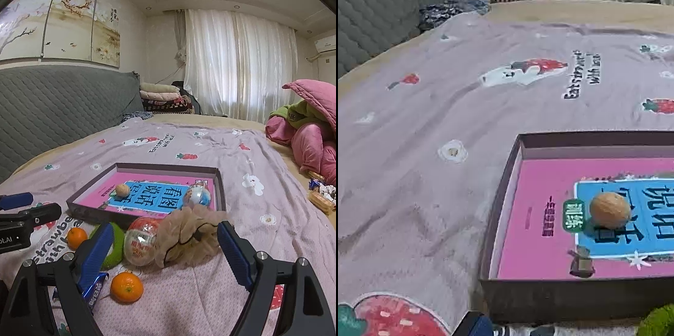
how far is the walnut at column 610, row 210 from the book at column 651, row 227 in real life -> 4.2 cm.
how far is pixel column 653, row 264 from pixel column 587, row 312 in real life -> 6.6 cm.
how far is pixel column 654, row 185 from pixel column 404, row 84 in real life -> 50.1 cm.
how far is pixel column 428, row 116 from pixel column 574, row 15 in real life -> 90.8 cm.
